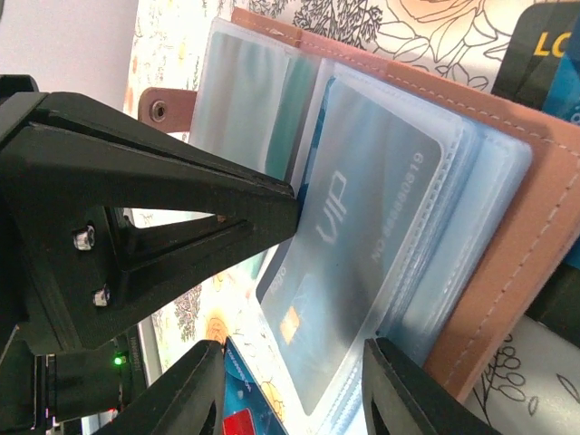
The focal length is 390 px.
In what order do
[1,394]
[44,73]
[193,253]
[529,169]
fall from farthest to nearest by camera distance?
1. [44,73]
2. [1,394]
3. [193,253]
4. [529,169]

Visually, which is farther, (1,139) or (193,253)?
(193,253)

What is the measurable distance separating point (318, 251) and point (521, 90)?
2.53 inches

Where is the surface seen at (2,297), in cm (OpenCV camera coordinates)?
(-7.0, 2.0, 9.4)

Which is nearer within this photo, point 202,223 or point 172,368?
point 172,368

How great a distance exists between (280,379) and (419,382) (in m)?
0.094

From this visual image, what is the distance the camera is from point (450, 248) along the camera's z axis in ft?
0.245

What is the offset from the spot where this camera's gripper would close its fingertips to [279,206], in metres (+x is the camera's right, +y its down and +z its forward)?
(-0.005, -0.038, 0.024)

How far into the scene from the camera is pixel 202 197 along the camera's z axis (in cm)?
10.6

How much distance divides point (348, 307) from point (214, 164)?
0.186 feet

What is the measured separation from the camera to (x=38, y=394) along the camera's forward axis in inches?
12.00

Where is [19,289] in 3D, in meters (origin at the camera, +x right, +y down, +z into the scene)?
(-0.069, 0.018, 0.099)

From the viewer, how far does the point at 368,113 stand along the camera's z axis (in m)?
0.095

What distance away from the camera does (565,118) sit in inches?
2.61

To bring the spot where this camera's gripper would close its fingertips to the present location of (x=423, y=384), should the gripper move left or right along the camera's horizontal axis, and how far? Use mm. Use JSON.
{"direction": "right", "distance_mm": 21}

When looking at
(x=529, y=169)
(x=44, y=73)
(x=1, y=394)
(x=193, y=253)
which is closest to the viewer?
(x=529, y=169)

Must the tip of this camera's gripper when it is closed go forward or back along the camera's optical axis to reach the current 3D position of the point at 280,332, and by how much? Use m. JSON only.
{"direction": "forward", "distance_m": 0.040}

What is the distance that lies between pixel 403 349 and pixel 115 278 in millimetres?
84

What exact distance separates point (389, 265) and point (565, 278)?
0.032 metres

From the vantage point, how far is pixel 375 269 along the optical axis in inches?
3.55

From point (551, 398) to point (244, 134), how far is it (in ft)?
0.403

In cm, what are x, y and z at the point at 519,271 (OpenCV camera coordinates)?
(4.0, 0.9, 6.7)

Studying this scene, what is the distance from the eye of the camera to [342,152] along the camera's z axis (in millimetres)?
105

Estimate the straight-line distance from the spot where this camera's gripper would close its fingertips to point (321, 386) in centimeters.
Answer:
2.0

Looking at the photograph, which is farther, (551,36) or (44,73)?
(44,73)

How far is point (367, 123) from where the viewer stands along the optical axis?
95mm

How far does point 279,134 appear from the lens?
0.135 m
